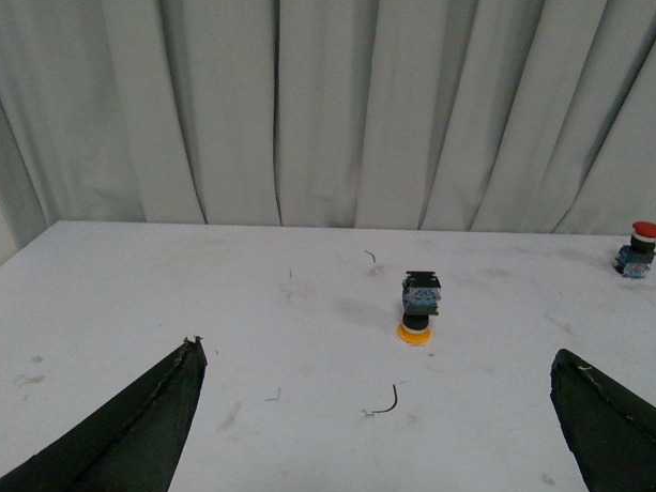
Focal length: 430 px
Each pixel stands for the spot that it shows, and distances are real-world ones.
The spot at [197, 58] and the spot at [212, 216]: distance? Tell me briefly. About 24.2 centimeters apart.
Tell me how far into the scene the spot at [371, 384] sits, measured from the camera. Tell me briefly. I'd say 42.0 centimeters.
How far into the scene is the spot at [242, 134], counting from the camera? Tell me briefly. Roughly 60.3 centimeters.
